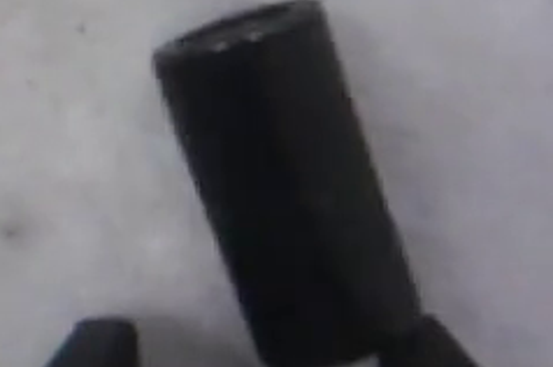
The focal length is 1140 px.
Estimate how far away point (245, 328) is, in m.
0.13
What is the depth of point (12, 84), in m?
0.12
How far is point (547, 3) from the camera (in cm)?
12.2
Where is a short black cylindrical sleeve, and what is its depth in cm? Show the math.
Pixel: (289, 180)
Opposite edges: (207, 216), (370, 162)
Span in pixels = √((370 - 207)² + (216 - 162)²) = 172 px
Actual span ≈ 1.7 cm
Distance = focal length · actual span / span in pixels = 1140 · 1.7 / 172 = 11.3 cm
